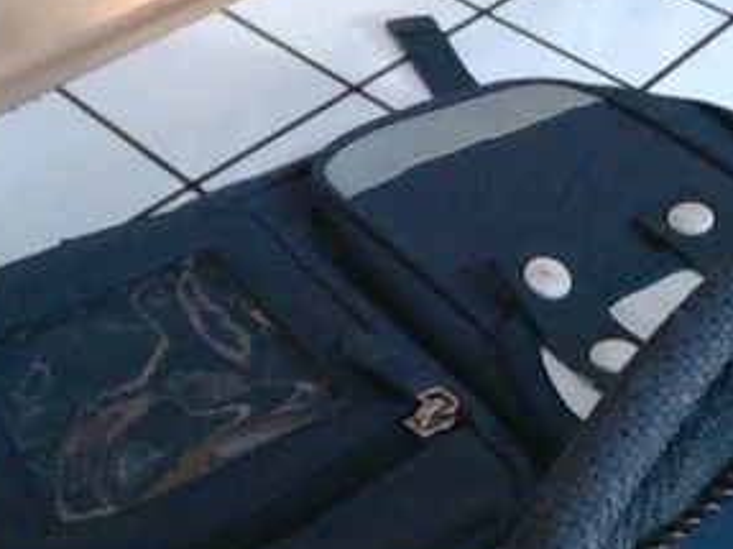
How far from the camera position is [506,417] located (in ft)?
0.847

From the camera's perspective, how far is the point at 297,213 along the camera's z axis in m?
0.335

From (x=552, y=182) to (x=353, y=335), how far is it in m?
0.098

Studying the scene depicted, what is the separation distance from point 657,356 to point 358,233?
24.0 centimetres

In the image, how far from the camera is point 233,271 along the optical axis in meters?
0.301

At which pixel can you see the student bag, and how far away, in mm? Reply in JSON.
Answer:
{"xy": [151, 409], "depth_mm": 264}

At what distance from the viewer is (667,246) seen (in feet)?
1.002

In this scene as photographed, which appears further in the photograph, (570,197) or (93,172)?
(93,172)

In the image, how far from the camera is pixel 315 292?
29.5 centimetres

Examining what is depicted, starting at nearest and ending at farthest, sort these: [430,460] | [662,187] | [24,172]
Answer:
[430,460]
[662,187]
[24,172]

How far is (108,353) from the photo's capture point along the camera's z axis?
280 mm

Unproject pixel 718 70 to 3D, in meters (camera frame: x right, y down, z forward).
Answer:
(0.183, -0.106, 0.509)

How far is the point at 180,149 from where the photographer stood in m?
0.457

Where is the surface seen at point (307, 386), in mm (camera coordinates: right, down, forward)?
(-15, 29, 268)

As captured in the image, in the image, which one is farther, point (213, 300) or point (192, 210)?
point (192, 210)

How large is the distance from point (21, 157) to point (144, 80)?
0.241ft

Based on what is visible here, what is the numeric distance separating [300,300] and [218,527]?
7.9 cm

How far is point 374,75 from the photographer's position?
50.0 cm
